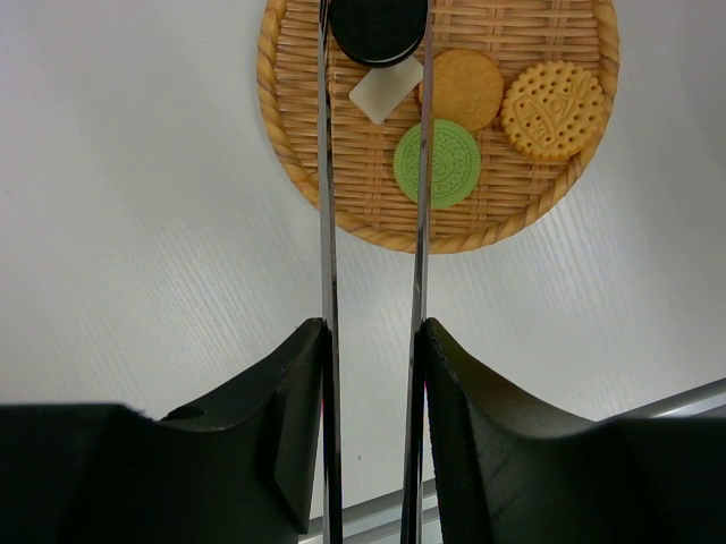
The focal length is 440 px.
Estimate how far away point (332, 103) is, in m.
0.228
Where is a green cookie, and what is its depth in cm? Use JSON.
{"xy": [457, 158], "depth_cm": 22.3}
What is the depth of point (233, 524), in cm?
6.3
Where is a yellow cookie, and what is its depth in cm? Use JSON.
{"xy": [553, 110], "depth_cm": 21.5}
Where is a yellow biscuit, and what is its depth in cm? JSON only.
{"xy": [467, 79], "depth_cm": 22.2}
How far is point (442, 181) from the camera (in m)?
0.227
